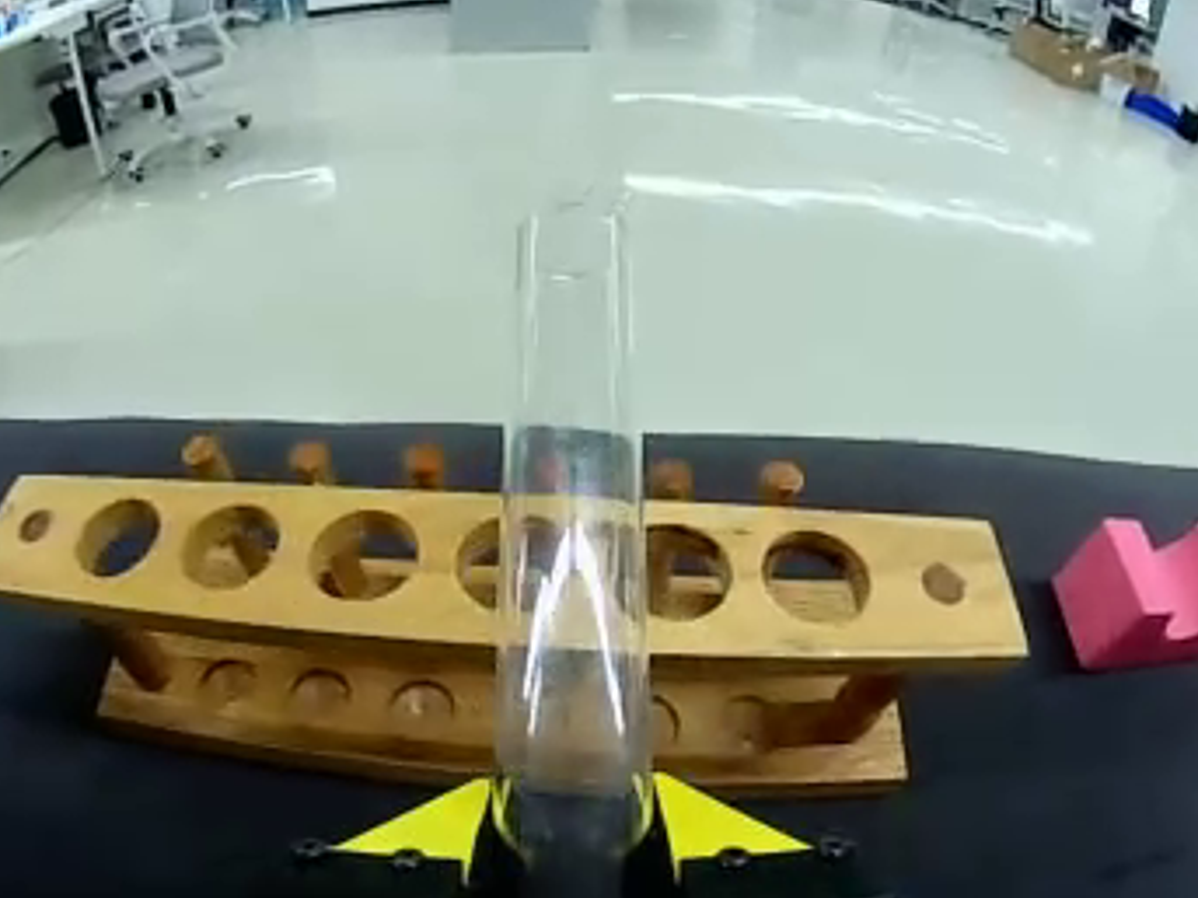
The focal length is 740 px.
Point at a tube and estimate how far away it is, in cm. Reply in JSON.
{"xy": [550, 829], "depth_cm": 9.1}
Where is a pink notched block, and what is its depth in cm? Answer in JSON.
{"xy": [1140, 602], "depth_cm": 19.4}
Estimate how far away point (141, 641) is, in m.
0.18
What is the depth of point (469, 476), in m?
0.26
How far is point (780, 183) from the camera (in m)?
2.24
